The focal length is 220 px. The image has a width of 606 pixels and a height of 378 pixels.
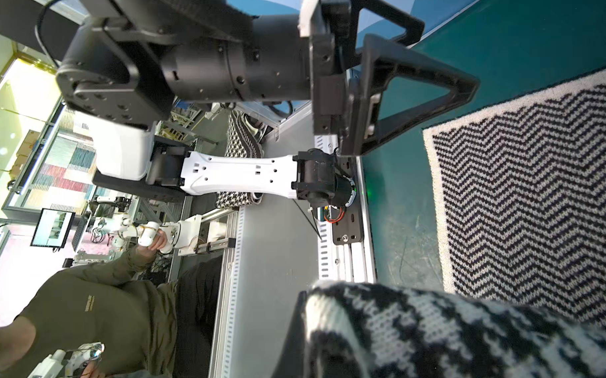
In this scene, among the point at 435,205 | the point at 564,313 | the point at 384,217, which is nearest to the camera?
the point at 564,313

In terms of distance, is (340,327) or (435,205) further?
(435,205)

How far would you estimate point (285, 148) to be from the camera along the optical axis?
0.721 m

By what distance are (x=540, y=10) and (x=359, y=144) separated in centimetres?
42.1

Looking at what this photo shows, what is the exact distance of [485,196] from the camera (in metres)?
0.316

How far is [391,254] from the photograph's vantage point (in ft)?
1.299

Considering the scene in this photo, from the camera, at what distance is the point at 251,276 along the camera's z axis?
682 millimetres

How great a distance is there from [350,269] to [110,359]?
3.602 ft

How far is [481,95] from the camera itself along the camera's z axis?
348 millimetres

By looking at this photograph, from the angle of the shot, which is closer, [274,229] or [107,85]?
[107,85]

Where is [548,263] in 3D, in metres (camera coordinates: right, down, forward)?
(0.287, 0.081, 0.258)

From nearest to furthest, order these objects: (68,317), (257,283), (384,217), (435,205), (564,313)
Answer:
1. (564,313)
2. (435,205)
3. (384,217)
4. (257,283)
5. (68,317)

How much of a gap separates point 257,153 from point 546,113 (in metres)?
0.673

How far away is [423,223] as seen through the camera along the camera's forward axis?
36.8 cm

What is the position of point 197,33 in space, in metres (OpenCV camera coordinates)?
(-0.064, -0.088, 0.133)

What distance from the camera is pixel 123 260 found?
1.038 meters

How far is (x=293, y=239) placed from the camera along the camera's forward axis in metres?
0.589

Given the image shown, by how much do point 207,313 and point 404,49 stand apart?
47.95 inches

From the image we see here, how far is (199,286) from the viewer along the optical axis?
1.026 m

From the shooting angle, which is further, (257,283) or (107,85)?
(257,283)

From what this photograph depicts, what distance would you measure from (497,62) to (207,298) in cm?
120.3

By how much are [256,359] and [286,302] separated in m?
0.169

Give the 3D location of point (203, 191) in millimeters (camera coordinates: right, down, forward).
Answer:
(-174, 4, 396)
